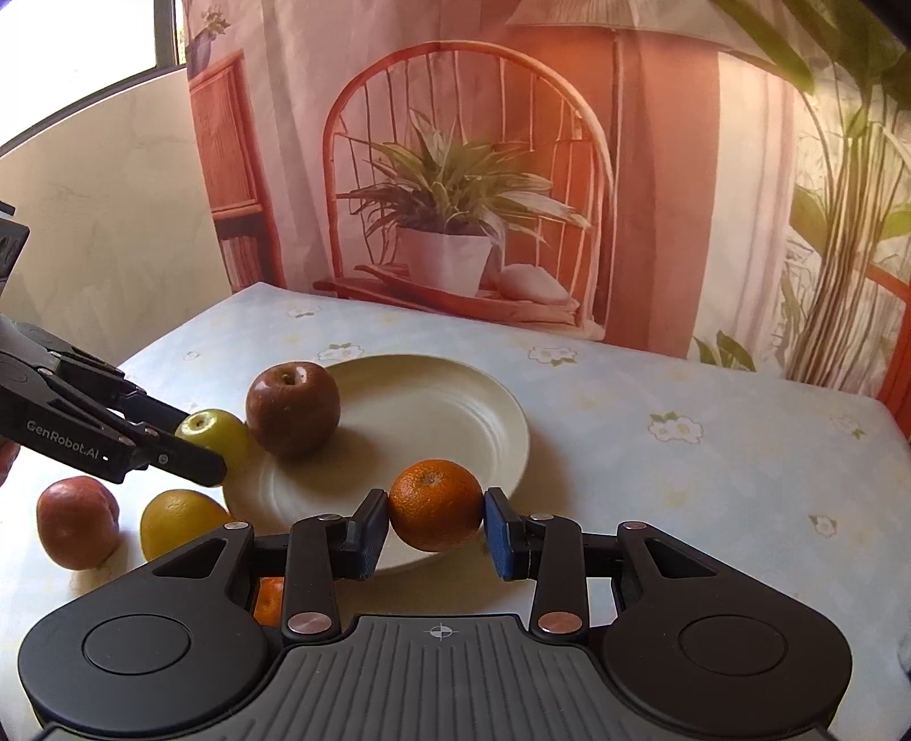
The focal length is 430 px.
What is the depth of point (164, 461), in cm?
16.4
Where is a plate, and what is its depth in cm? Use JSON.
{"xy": [456, 411], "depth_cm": 30.7}
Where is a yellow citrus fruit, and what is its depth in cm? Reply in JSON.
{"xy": [180, 522], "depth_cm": 17.9}
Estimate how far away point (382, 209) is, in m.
0.54
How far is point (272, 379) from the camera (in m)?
0.27
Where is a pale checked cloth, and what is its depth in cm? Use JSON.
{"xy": [684, 456], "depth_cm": 27.2}
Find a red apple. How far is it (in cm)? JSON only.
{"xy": [292, 408], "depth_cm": 26.4}
